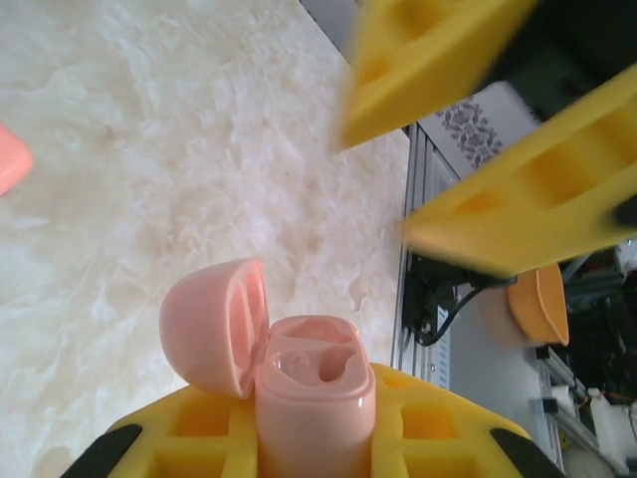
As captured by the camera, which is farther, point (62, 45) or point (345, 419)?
point (62, 45)

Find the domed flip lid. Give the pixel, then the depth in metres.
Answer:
(214, 325), 0.061 metres

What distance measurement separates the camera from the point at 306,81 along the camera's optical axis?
0.49m

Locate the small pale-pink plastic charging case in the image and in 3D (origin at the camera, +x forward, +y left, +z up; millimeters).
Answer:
(312, 367), at (71, 0, -23)

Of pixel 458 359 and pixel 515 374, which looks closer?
pixel 458 359

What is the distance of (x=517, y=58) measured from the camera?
0.12 metres

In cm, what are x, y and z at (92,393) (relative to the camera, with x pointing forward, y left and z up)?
(22.3, 12.7, -8.7)

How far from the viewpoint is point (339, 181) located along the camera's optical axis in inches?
18.81

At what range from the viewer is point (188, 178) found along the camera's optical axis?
0.32 meters

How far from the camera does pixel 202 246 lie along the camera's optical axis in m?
0.31

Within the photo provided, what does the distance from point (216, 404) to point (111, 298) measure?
208mm

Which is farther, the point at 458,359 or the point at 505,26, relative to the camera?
the point at 458,359

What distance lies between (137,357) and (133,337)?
1.3cm

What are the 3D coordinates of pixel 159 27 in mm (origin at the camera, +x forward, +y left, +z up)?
(342, 134, 190)

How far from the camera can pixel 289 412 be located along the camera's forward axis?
57 millimetres

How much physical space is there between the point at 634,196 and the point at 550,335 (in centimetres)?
86.3

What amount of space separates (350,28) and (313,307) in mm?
473

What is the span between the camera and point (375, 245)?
1.624 ft

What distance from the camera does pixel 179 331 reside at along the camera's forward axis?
0.06 metres
